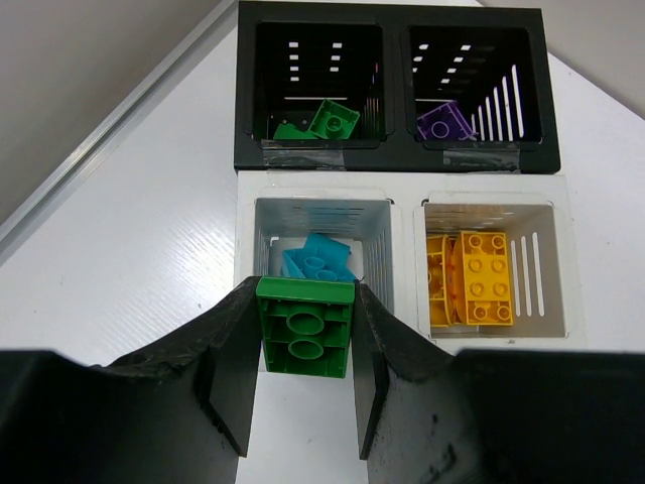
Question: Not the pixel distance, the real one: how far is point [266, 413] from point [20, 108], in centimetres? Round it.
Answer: 32cm

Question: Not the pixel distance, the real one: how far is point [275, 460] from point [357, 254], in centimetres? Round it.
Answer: 17cm

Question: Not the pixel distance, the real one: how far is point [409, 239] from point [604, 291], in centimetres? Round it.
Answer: 25cm

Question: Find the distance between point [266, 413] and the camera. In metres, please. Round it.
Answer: 0.32m

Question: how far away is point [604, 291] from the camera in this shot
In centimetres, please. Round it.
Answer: 35cm

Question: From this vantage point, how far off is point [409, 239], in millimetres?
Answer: 214mm

